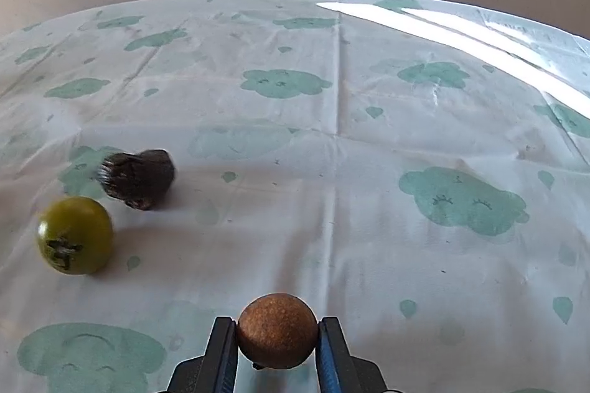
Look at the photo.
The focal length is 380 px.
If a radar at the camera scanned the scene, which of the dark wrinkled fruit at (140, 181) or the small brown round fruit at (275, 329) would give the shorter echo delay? the small brown round fruit
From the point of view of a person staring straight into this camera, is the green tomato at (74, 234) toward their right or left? right
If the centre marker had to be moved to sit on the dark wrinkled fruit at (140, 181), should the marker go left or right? left
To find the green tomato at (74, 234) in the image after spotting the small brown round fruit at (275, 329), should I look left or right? left
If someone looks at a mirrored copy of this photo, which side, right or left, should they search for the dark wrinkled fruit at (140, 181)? right
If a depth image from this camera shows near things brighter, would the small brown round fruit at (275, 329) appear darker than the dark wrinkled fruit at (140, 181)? no
